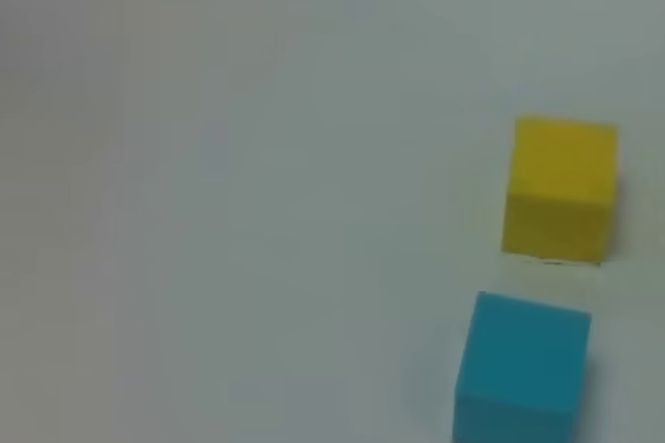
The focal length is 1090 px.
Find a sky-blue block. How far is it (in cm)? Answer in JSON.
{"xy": [521, 372], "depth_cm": 36.6}
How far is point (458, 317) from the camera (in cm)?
41.7
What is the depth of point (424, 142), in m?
0.473
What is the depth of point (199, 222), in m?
0.439
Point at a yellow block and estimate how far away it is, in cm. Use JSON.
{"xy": [562, 186], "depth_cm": 41.3}
